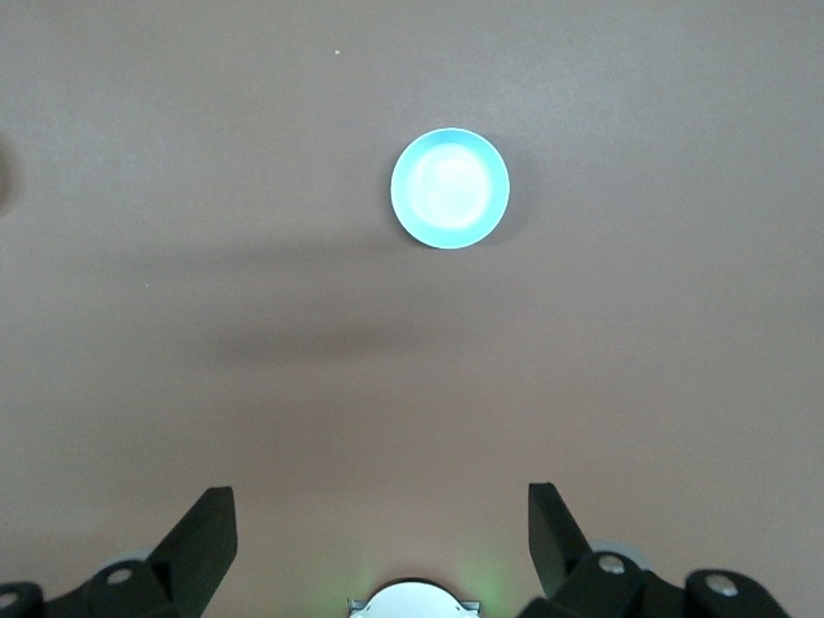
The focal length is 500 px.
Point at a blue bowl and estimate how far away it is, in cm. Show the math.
Pixel: (451, 179)
Endpoints: (390, 187), (509, 187)
Apparent size = 509 − 390 = 119 px
Actual size ≈ 12.7 cm
Distance from the camera = focal length × actual size / apparent size = 500 × 12.7 / 119 = 53.4 cm
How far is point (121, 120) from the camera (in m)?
0.55
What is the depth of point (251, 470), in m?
0.66
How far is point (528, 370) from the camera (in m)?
0.60
